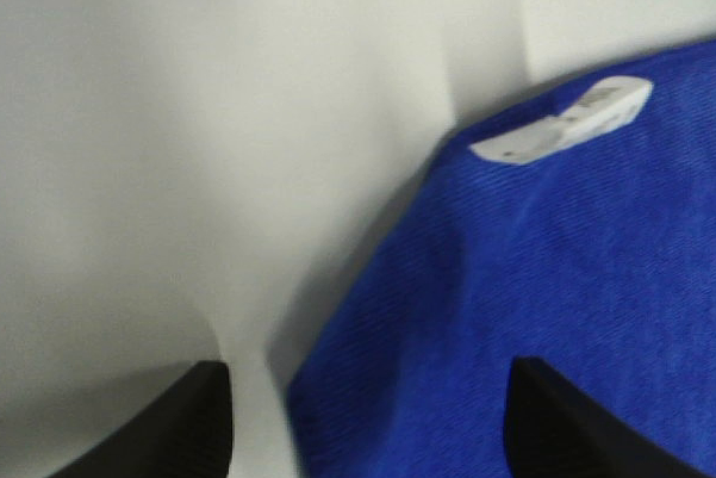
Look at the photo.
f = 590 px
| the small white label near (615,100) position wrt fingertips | Right: 5.1 centimeters / up: 5.8 centimeters / forward: 2.2 centimeters. |
